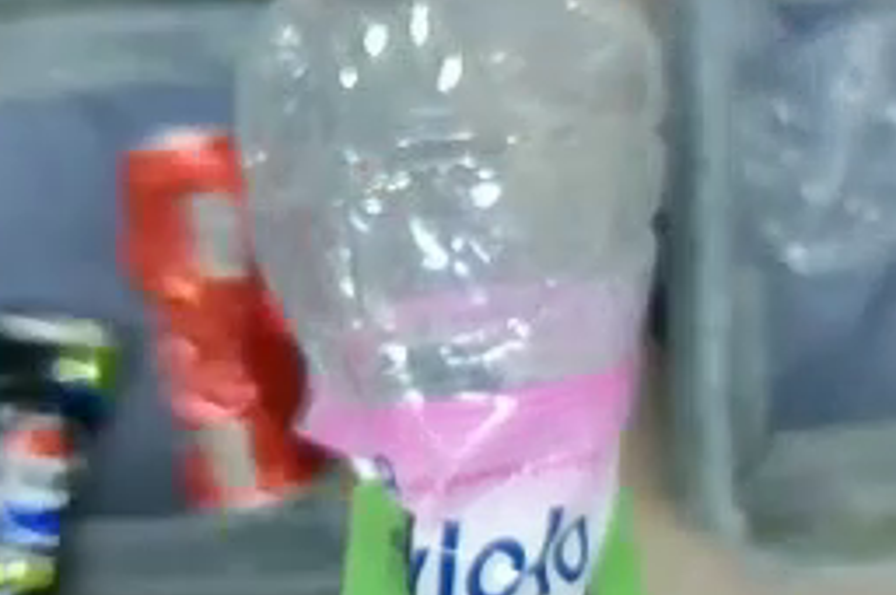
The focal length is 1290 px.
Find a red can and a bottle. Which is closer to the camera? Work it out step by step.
Red can: pixel (229, 355), depth ~ 40.6 cm
Bottle: pixel (446, 145), depth ~ 12.0 cm
Compare the depths: 12.0 < 40.6
Closer to the camera: bottle
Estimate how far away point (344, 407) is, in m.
0.126
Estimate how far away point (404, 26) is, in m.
0.121
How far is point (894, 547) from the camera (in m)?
0.392
